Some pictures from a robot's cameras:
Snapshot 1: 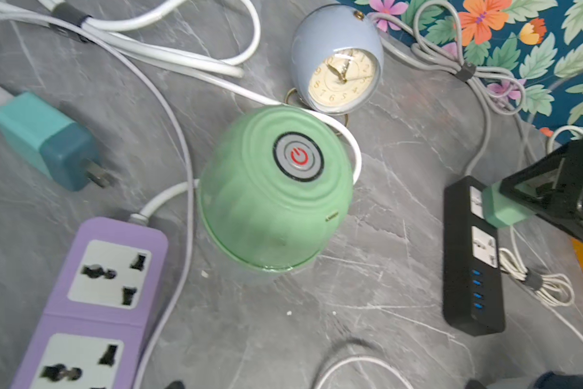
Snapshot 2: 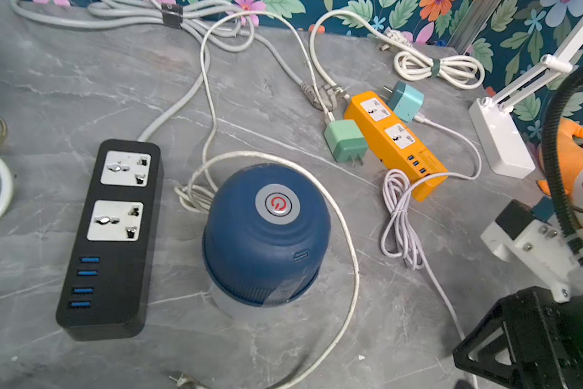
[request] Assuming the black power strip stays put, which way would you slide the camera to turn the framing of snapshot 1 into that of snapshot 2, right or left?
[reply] Right.
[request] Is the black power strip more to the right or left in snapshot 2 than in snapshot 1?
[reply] Left.
